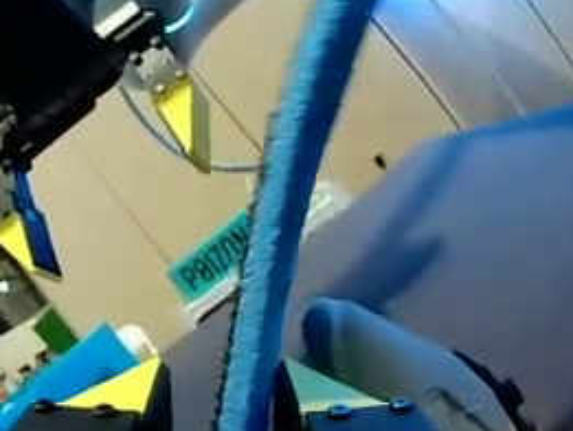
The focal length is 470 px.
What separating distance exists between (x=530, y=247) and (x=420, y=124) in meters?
1.89

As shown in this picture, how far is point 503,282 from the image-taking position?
29.9 cm

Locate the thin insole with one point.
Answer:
(284,196)

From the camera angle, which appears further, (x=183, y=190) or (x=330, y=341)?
(x=183, y=190)

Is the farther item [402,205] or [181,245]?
[181,245]

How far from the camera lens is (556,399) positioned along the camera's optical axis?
0.17m

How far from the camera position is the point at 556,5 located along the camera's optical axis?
2.00 metres

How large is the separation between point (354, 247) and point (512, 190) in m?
0.29

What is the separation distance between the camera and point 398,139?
6.898 ft

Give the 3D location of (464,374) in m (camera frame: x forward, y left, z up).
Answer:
(0.114, -0.049, -0.043)

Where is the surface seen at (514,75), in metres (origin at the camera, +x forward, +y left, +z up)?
(2.078, -1.178, 0.674)

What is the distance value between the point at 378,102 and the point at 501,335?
1935 mm

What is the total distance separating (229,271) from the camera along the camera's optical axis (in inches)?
70.30

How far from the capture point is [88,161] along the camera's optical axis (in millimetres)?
2005

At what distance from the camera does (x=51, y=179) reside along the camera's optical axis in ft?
6.62

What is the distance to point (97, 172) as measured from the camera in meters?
2.01

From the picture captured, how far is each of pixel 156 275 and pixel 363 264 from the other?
170.6cm

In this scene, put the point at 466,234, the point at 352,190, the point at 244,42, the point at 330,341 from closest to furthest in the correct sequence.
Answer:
the point at 330,341
the point at 466,234
the point at 244,42
the point at 352,190
